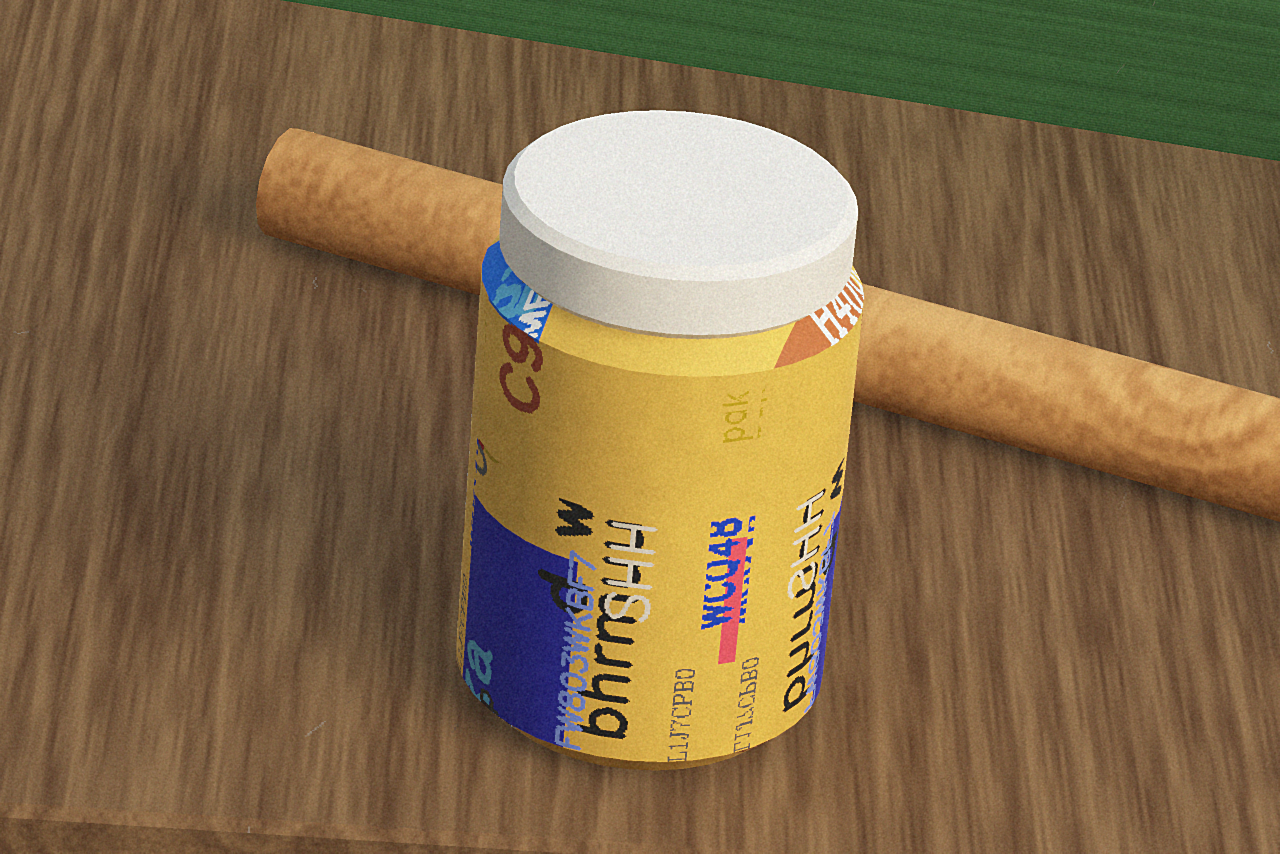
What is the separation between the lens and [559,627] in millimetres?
950

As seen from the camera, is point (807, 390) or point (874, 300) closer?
point (807, 390)

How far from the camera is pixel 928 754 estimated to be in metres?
0.980

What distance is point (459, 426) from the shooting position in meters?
1.075

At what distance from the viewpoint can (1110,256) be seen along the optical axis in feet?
3.820

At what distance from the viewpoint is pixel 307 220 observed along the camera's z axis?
3.685 ft

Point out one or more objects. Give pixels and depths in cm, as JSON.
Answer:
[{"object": "jar", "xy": [659, 438], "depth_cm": 92.5}]

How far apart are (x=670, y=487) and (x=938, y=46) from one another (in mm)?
312

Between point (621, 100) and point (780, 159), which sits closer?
point (780, 159)

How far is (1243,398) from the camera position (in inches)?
41.69

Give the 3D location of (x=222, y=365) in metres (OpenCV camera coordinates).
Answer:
(-0.089, -0.013, 1.090)

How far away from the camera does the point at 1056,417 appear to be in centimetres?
106.6

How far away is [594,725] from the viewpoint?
0.957m

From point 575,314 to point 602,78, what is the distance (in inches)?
12.09

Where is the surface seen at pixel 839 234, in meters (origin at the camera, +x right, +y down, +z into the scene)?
(0.036, -0.035, 0.929)

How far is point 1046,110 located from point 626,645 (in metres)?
0.312

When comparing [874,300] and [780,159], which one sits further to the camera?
[874,300]

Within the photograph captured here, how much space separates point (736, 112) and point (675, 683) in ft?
0.950
